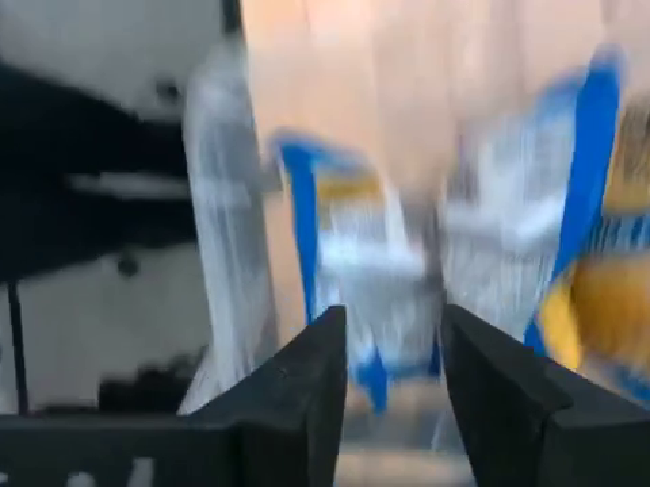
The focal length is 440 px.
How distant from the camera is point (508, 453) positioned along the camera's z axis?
2.68 inches

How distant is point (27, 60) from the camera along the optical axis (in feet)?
5.99

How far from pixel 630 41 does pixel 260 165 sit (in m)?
0.24

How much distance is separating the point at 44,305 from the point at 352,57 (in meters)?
1.94

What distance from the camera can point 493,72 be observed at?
0.835 feet

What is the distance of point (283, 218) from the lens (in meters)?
0.32

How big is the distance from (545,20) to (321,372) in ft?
0.85

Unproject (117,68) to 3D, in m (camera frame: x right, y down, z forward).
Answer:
(-0.732, -0.621, 1.604)

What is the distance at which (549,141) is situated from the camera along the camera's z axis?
0.15m

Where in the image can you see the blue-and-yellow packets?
(633, 272)

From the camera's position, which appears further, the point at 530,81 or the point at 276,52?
the point at 276,52

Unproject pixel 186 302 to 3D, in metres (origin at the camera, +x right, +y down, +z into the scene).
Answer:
(-0.456, 0.195, 1.488)

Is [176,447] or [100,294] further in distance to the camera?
[100,294]

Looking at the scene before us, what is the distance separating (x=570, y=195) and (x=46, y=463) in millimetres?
154

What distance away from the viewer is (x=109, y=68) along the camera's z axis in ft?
5.32

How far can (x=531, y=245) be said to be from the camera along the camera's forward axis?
0.15m

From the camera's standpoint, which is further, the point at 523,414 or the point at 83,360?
the point at 83,360

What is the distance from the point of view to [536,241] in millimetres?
150
